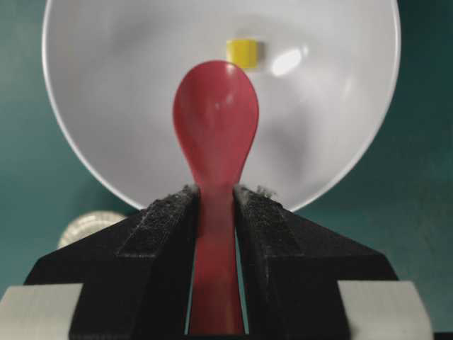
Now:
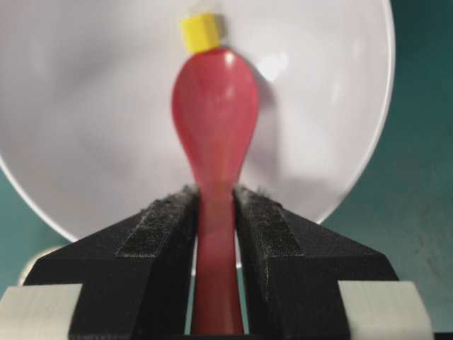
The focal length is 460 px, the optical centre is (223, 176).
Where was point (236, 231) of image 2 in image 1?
moved
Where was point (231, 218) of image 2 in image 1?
moved
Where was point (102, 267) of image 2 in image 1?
on the gripper
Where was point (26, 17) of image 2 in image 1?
out of view
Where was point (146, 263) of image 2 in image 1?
on the gripper
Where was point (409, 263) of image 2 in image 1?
[408, 238]
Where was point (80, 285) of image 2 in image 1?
on the gripper
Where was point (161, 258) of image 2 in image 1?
on the gripper
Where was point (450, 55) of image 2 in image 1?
out of view
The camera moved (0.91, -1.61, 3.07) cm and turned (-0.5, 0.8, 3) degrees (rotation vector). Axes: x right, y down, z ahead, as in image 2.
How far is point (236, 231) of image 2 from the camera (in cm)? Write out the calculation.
Match in image 1: it moved, so can't triangulate
Depth ≈ 14.2 cm
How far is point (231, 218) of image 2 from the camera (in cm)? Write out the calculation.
Match in image 1: it moved, so can't triangulate
Depth ≈ 13.9 cm
